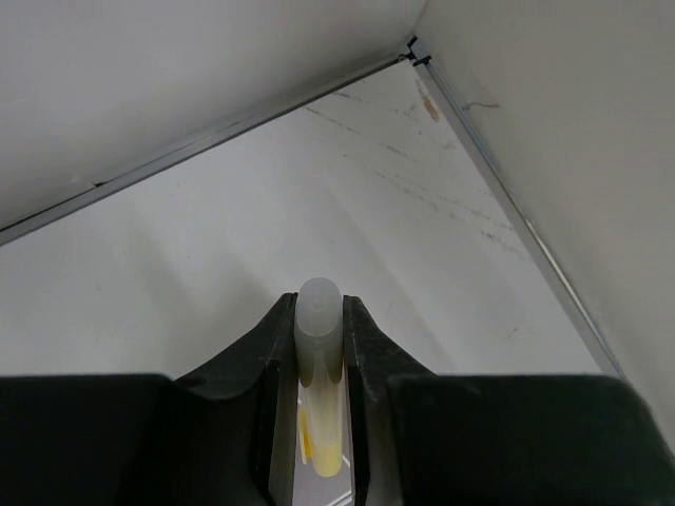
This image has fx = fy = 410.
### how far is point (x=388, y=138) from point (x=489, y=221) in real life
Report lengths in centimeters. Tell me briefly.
Measured in 3D, the distance from point (x=489, y=221) to point (x=388, y=138) is 13.3 centimeters.

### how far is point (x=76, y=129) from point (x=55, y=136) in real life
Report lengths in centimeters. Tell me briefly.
Measured in 3D, the distance from point (x=55, y=136) to point (x=76, y=129) is 1.4 centimeters.

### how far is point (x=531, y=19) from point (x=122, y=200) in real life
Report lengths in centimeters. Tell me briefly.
Measured in 3D, the distance from point (x=122, y=200) to point (x=531, y=19) is 36.5 centimeters.

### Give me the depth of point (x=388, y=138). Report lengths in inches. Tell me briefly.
From where the picture was taken, point (x=388, y=138) is about 16.1 inches away.

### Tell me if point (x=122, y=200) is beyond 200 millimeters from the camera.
Yep

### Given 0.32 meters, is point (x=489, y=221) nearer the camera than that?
Nope

